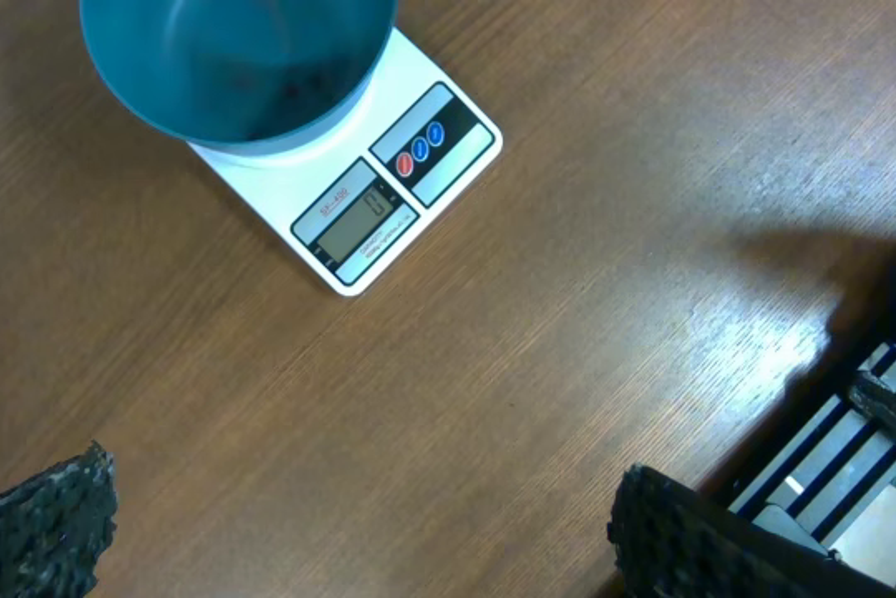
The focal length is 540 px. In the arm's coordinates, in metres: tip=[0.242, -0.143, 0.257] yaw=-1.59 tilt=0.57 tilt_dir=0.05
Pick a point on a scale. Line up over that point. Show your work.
Scale: at (350, 191)
Going straight down, the gripper lands at: (386, 395)
Offset right in the image ≈ -0.025 m
Offset up in the image ≈ 0.133 m
Image right, in the arm's axes = (cos(yaw), sin(yaw)) = (cos(-1.59), sin(-1.59)) = (-0.019, -1.000)
Image up, in the arm's axes = (-sin(yaw), cos(yaw)) = (1.000, -0.019)
Move = offset right × image right + offset up × image up = -0.025 × (-0.019, -1.000) + 0.133 × (1.000, -0.019) = (0.133, 0.022) m
Target = tip + move = (0.242, -0.143) + (0.133, 0.022) = (0.375, -0.121) m
Length of the move = √(0.133² + 0.022²) = 0.135 m
Lined up before the move (within 0.02 m)? 0.135 ≥ 0.02, so no
